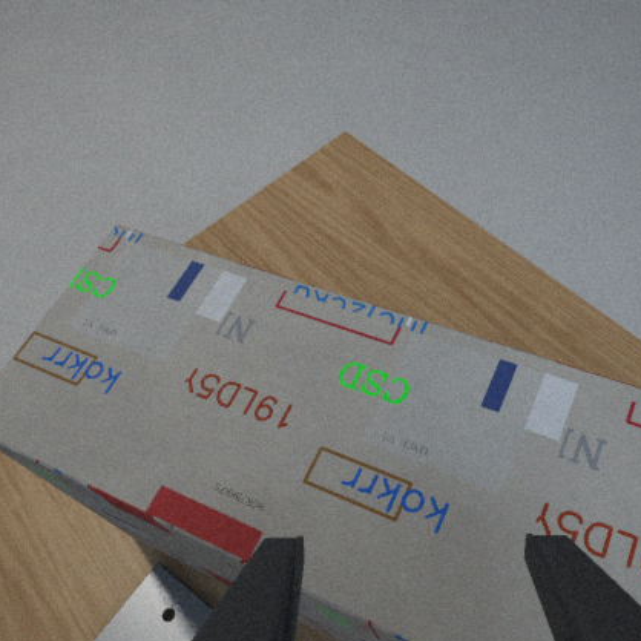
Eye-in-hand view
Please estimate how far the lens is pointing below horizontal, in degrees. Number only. 55
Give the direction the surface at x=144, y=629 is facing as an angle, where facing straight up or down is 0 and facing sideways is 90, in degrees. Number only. 0
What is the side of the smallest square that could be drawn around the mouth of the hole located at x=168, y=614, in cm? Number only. 0.6
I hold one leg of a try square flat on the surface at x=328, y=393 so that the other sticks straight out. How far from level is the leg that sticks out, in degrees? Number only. 90
